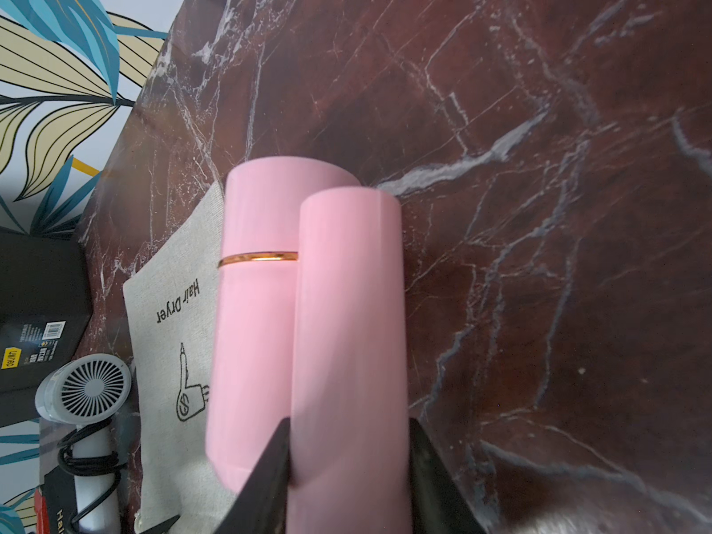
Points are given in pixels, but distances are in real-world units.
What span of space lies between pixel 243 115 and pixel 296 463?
24.4cm

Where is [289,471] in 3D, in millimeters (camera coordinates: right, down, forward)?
(-18, 50, 79)

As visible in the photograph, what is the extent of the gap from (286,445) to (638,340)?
4.59 inches

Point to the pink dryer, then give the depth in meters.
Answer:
(260,300), 0.101 meters

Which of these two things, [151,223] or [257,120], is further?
[151,223]

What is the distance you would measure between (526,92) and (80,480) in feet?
1.62

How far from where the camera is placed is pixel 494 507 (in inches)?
4.90

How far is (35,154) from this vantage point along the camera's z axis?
42.5 centimetres

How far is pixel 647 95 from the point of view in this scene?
0.340 feet

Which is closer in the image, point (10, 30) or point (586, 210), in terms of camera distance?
point (586, 210)

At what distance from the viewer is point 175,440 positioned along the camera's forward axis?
27.2 cm

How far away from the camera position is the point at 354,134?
17.5 centimetres

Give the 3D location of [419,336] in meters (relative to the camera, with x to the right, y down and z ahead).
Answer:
(0.030, 0.031, 0.146)

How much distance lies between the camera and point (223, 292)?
0.360ft

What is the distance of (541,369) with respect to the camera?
117 mm

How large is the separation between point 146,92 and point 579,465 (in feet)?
1.68

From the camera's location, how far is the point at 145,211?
35.2 cm

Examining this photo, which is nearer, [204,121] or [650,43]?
[650,43]
